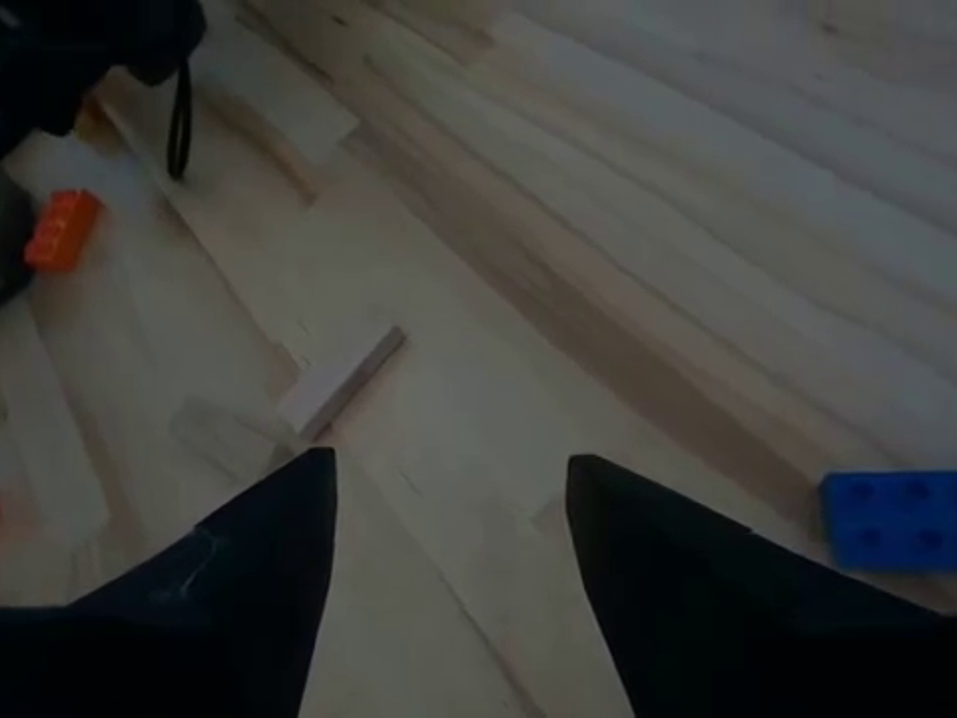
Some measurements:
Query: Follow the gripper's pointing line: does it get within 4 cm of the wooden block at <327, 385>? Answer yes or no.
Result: no
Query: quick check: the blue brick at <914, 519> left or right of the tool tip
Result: right
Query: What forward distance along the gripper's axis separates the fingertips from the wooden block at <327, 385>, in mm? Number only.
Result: 222
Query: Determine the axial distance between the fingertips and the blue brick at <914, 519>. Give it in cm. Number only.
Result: 8.9
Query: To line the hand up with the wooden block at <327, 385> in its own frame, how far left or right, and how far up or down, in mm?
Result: left: 48 / down: 77
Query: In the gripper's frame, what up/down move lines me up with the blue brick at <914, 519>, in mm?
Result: down: 71
